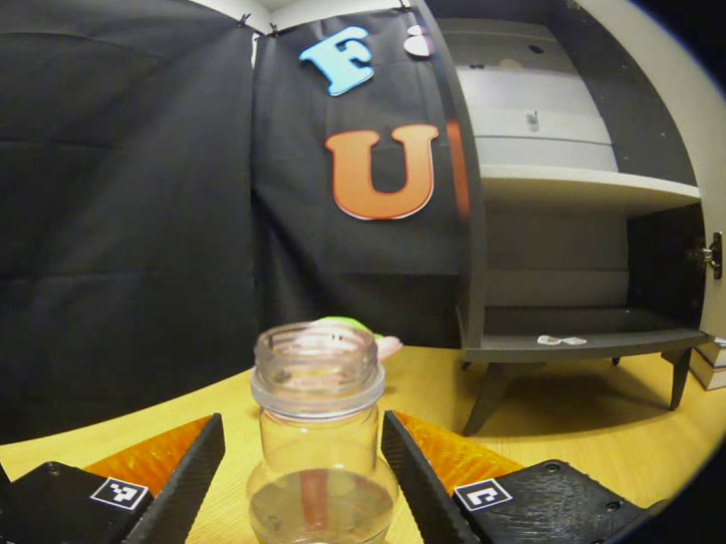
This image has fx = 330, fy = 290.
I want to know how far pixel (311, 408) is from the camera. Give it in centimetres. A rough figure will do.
Looks like 9 cm.

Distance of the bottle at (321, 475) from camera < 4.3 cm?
Nope

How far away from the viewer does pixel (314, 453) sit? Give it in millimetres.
Somewhere near 95 mm.

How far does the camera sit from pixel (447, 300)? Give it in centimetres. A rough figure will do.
Maybe 72 cm.

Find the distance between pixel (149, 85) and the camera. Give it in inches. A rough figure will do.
That's 24 in.

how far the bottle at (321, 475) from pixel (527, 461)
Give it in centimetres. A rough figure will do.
Roughly 29 cm in a straight line.

